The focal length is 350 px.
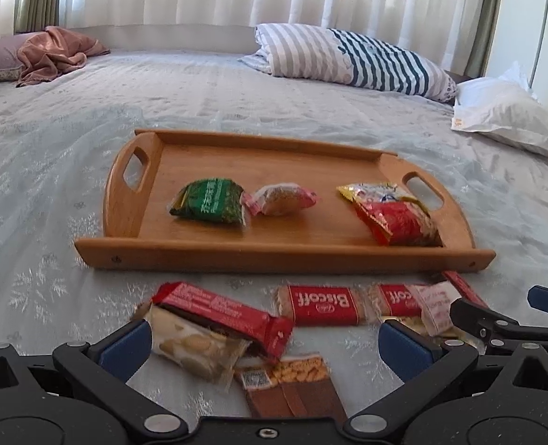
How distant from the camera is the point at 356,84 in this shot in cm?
125.3

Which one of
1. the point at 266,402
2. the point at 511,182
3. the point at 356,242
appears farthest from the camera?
the point at 511,182

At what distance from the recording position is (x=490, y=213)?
0.446 meters

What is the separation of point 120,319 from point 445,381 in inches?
7.74

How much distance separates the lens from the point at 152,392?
0.549 feet

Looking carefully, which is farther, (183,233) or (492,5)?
(492,5)

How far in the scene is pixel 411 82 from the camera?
1.329 metres

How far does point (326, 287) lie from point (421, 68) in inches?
56.88

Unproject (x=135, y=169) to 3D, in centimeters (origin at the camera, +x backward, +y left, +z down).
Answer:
(-36.9, 15.4, -6.0)

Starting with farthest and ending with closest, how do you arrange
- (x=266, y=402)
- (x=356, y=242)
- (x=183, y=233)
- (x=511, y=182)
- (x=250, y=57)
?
(x=250, y=57)
(x=511, y=182)
(x=356, y=242)
(x=183, y=233)
(x=266, y=402)

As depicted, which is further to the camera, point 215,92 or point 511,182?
point 215,92

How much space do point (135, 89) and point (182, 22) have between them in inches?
37.71

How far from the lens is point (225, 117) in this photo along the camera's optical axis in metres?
0.587

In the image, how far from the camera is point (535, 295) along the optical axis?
226 mm

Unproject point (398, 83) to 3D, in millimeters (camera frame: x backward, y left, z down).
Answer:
(-1316, -514, -581)

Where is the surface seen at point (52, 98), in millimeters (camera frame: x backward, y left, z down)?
(-656, 507, -291)

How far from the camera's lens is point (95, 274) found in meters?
0.238

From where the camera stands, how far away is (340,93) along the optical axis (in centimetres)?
106.6

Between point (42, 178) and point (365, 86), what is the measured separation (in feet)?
4.013

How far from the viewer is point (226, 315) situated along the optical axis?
0.206 m

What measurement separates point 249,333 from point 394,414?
0.472 ft

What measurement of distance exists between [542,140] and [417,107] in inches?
18.36

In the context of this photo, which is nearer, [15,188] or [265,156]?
[15,188]
